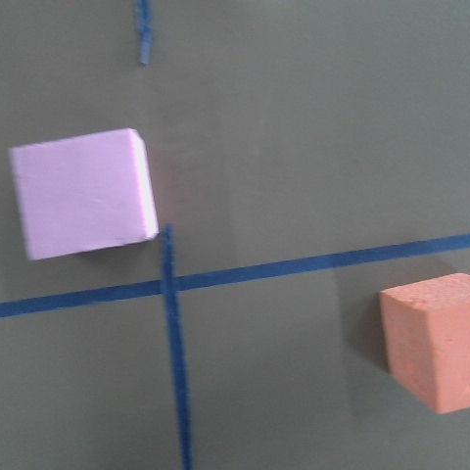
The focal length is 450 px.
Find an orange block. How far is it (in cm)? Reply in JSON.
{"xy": [455, 338], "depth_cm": 25.6}
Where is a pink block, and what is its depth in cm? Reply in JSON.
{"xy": [83, 193], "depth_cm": 23.6}
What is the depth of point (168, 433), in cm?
30.9
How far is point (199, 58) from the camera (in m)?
0.294
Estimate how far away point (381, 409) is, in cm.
32.0
